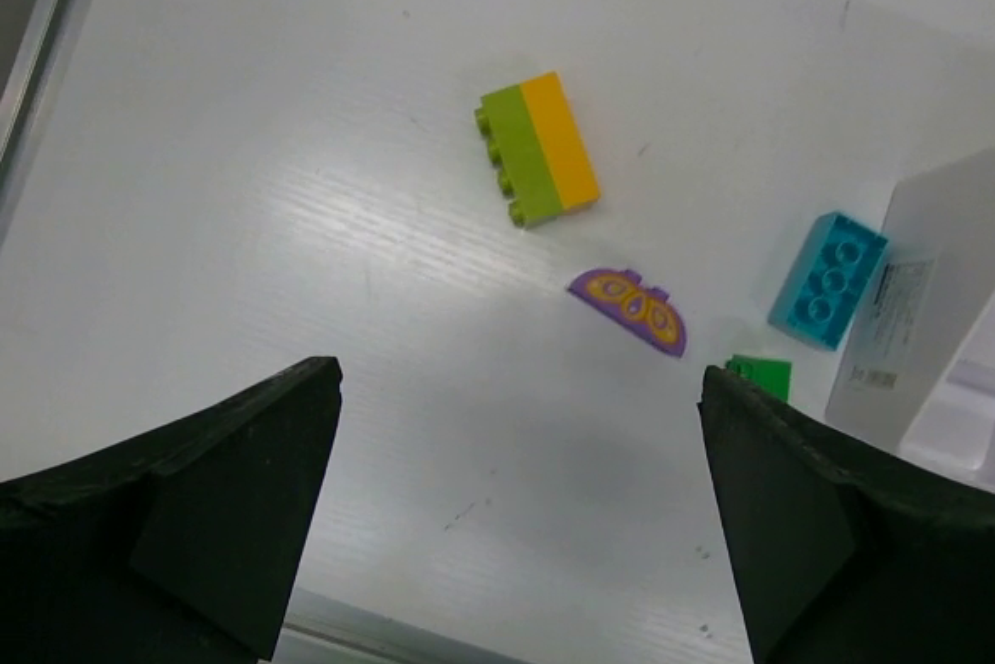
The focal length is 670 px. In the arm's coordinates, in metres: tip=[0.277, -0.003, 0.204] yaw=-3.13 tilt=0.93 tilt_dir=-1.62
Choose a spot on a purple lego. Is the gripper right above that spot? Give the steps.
Purple lego: at (613, 292)
Going straight down, the gripper lands at: (503, 350)
Gap right in the picture ≈ 0.051 m
Gap up in the picture ≈ 0.029 m
Picture right, in the arm's axes = (cos(yaw), sin(yaw)) = (cos(-3.13), sin(-3.13)) = (-1.000, -0.012)
Picture up, in the arm's axes = (-sin(yaw), cos(yaw)) = (0.012, -1.000)
Move = gap right × picture right + gap up × picture up = 0.051 × (-1.000, -0.012) + 0.029 × (0.012, -1.000) = (-0.051, -0.030) m
New position = tip + move = (0.277, -0.003) + (-0.051, -0.030) = (0.226, -0.033) m
Distance to move = √((-0.051)² + (-0.030)²) = 0.059 m
Lined up (within 0.02 m)? 0.059 ≥ 0.02, so no
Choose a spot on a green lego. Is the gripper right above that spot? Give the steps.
Green lego: at (771, 374)
Going straight down, the gripper lands at: (503, 350)
Gap right in the picture ≈ 0.129 m
Gap up in the picture ≈ -0.009 m
Picture right, in the arm's axes = (cos(yaw), sin(yaw)) = (cos(-3.13), sin(-3.13)) = (-1.000, -0.012)
Picture up, in the arm's axes = (-sin(yaw), cos(yaw)) = (0.012, -1.000)
Move = gap right × picture right + gap up × picture up = 0.129 × (-1.000, -0.012) + (-0.009) × (0.012, -1.000) = (-0.129, 0.007) m
New position = tip + move = (0.277, -0.003) + (-0.129, 0.007) = (0.148, 0.004) m
Distance to move = √((-0.129)² + 0.007²) = 0.129 m
Lined up (within 0.02 m)? 0.129 ≥ 0.02, so no
